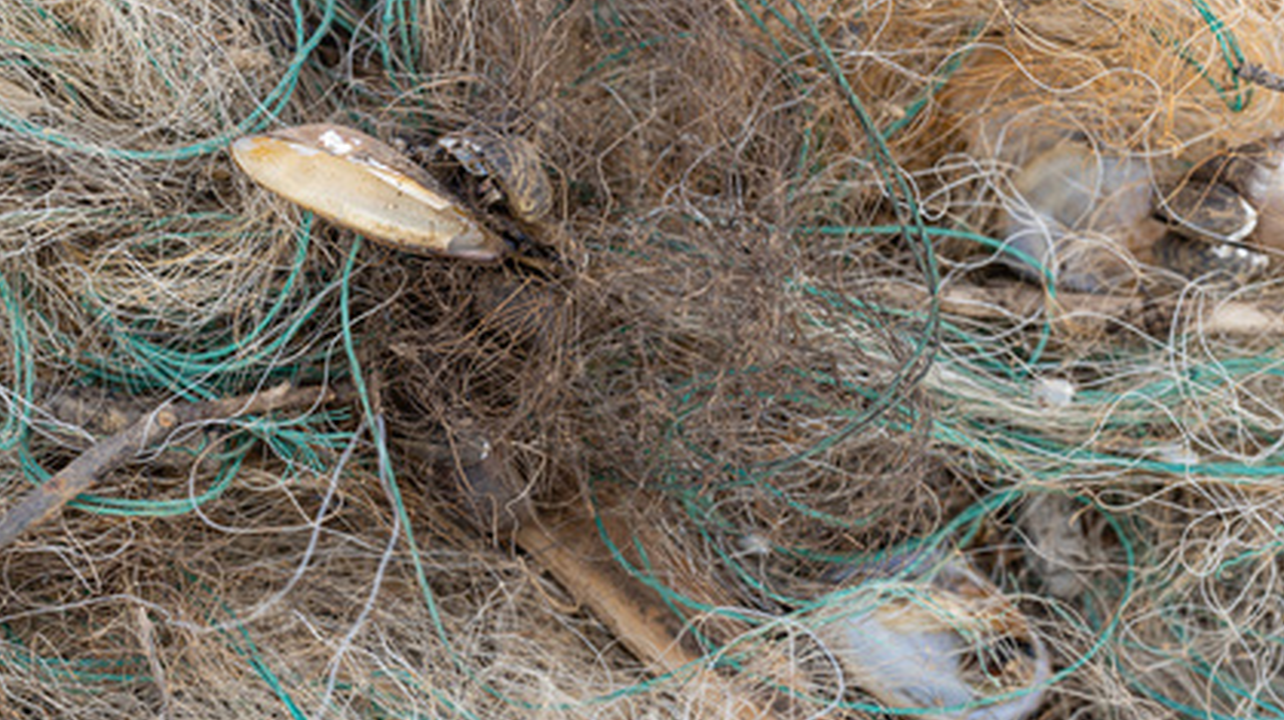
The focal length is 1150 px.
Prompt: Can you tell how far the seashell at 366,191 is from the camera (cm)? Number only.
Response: 32.1

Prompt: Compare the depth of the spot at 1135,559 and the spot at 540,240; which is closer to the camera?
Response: spot at 540,240

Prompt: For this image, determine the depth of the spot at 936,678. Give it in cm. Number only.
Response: 40.0

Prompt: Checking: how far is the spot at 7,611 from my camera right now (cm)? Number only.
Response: 38.1

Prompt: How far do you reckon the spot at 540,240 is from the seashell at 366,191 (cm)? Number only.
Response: 6.6

